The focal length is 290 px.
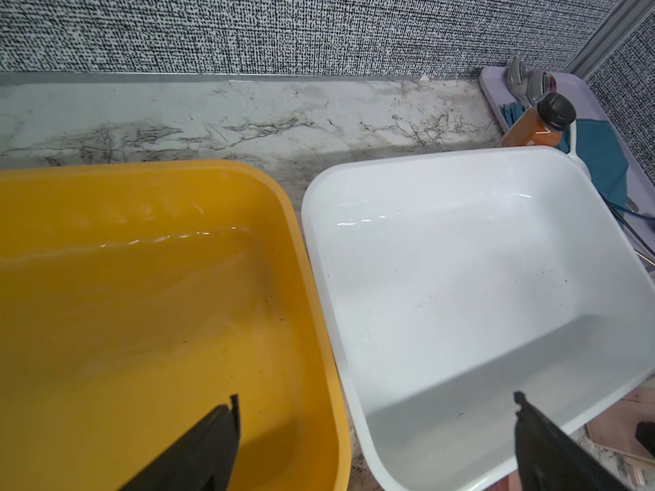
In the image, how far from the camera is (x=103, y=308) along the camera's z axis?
0.24 metres

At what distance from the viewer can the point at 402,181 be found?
28.7 centimetres

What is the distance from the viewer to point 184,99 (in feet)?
1.10

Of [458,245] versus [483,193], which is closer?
[458,245]

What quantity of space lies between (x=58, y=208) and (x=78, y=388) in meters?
0.12

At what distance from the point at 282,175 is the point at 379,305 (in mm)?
163

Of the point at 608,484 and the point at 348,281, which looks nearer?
the point at 608,484

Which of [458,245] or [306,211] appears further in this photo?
[458,245]

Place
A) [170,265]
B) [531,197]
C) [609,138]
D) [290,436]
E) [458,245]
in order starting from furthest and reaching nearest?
[609,138] → [531,197] → [458,245] → [170,265] → [290,436]

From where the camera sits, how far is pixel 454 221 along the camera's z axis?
330 mm

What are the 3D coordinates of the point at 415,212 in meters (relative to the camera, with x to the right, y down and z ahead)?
(0.104, -0.035, 0.324)

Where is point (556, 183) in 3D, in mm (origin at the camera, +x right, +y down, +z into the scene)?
(277, -70, 315)

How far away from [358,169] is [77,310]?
237 millimetres

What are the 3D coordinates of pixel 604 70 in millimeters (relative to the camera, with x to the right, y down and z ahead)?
(535, -318, 493)

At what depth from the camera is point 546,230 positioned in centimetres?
33.4

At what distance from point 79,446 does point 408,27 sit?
0.51 meters

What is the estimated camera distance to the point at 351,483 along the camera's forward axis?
21.7cm

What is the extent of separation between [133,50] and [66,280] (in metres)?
0.23

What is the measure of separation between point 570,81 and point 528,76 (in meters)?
0.12

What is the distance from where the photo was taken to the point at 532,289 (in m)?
0.31

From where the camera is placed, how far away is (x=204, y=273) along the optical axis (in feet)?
0.87

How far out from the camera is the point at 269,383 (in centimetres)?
23.8

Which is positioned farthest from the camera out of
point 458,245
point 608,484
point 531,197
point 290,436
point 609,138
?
point 609,138
